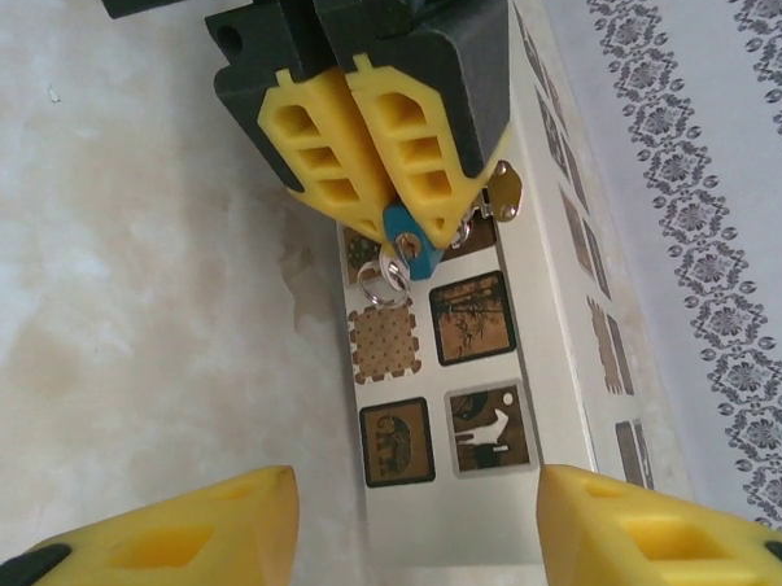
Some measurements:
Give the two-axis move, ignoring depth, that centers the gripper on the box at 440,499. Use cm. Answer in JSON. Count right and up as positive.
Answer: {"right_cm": 0.8, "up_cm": -6.3}
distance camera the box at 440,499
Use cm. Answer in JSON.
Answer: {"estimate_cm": 17.2}
